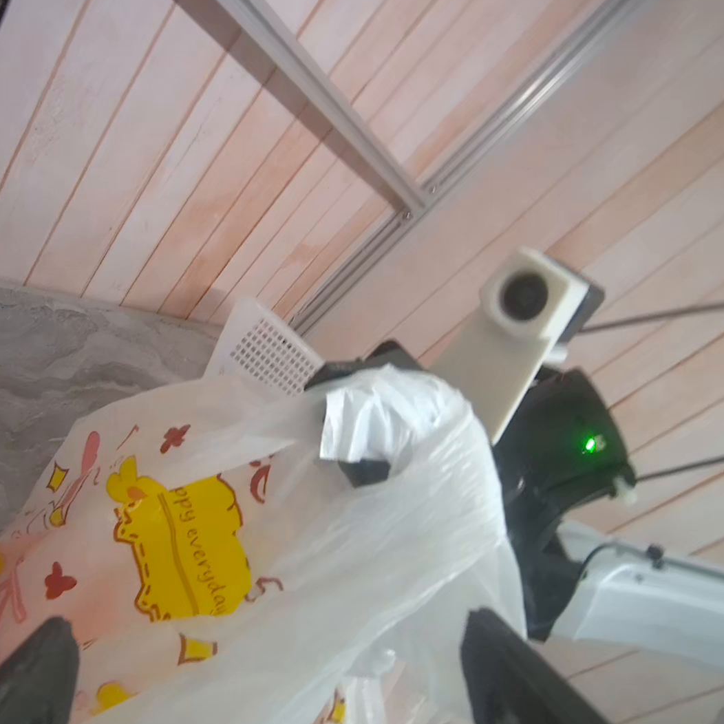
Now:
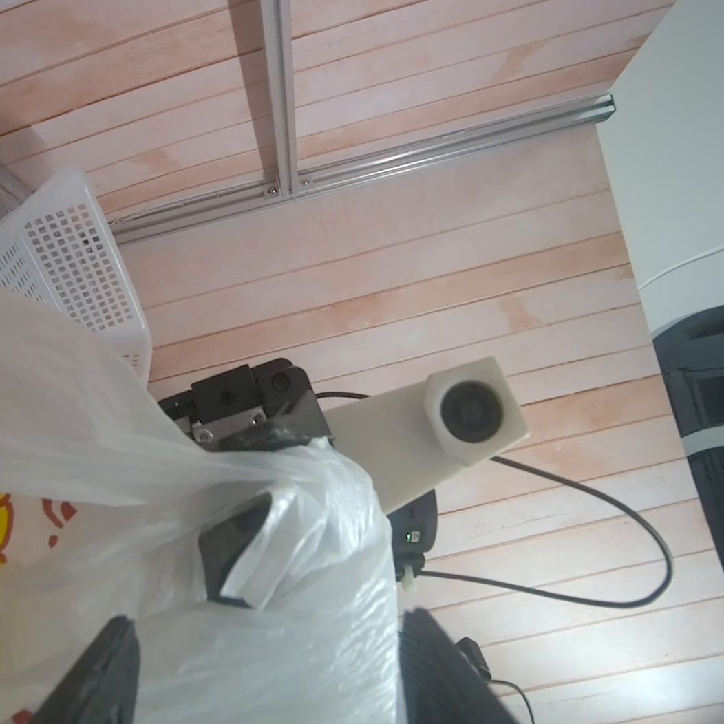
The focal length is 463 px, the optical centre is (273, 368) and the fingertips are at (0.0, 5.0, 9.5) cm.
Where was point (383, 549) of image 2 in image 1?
[462, 421]
